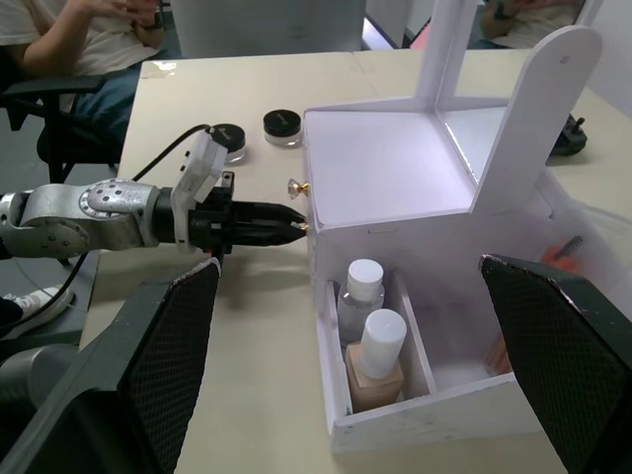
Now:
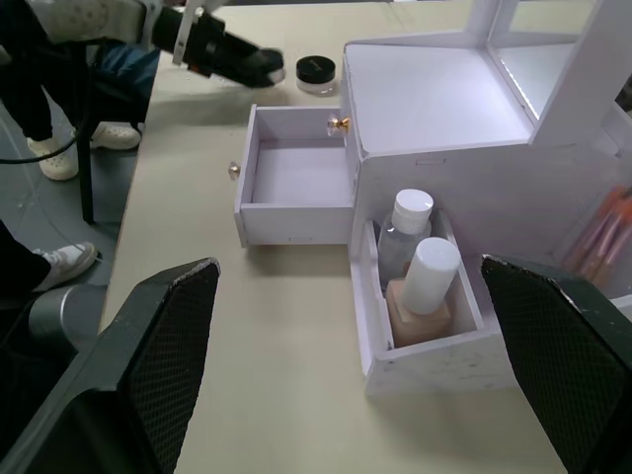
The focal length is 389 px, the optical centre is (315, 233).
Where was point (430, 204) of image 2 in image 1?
[380, 274]
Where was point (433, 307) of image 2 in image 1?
[386, 371]
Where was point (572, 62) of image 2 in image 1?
[497, 147]
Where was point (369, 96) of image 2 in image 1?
[326, 165]
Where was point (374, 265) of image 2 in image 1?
[335, 327]
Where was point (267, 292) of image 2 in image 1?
[235, 352]
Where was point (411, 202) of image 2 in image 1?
[362, 274]
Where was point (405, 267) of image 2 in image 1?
[362, 330]
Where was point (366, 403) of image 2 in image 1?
[332, 462]
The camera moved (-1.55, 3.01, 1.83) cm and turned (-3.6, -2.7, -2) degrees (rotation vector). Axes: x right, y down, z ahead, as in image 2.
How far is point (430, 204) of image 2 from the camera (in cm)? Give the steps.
Same point in image 1: (380, 274)
Lens distortion: small
Without the rotation = (380, 274) rotated by (3.6, 2.7, 2) degrees = (398, 252)
Shift in y = 252 − 204 = 48 px
Pixels from centre = 252 − 233 = 19 px
Depth = (focal length × move down − pixels from centre × move ahead) ÷ shift = (389 × 3.01 − 19 × 1.83) ÷ 48 = (1170.89 − 34.77) ÷ 48 = 1136.12 ÷ 48 = 23.7 cm
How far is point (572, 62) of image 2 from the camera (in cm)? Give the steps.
Same point in image 1: (497, 147)
Lens distortion: small
Without the rotation = (497, 147) rotated by (3.6, 2.7, 2) degrees = (526, 126)
Shift in y = 126 − 62 = 64 px
Pixels from centre = 126 − 233 = -107 px
Depth = (focal length × move down − pixels from centre × move ahead) ÷ shift = (389 × 3.01 − (-107) × 1.83) ÷ 64 = (1170.89 − (-195.81)) ÷ 64 = 1366.7 ÷ 64 = 21.4 cm
